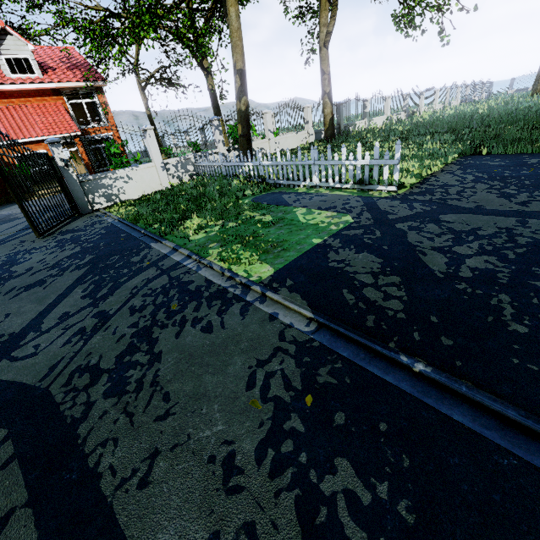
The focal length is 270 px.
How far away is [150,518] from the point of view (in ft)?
5.38

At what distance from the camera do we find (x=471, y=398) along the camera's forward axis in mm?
1987

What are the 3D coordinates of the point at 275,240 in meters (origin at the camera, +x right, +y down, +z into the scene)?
(0.10, -0.55, 5.05)

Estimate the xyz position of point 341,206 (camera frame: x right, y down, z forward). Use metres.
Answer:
(1.59, -1.40, 6.01)

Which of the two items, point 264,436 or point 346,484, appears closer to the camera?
point 346,484

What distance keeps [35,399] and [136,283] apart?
2.11 m

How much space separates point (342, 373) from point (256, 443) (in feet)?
2.98

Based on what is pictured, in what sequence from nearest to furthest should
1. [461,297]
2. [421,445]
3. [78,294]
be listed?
[421,445]
[461,297]
[78,294]

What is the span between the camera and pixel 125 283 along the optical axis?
14.8 ft

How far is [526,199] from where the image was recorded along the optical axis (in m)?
4.77

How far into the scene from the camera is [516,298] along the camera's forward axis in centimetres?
274

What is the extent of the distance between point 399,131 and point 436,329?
51.7 ft

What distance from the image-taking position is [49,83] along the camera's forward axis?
1789cm

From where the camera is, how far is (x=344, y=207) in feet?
19.5

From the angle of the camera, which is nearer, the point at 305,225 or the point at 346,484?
the point at 346,484

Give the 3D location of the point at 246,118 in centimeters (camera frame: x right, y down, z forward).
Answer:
(-107, -699, 1244)

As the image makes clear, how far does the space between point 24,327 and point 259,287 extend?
3308 mm

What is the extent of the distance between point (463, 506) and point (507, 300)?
209cm

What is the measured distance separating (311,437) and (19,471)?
217 centimetres

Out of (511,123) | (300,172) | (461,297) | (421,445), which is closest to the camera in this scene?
(421,445)

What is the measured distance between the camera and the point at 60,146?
30.7 ft

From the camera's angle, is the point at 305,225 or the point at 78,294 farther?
the point at 305,225

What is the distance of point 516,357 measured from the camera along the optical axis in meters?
2.21
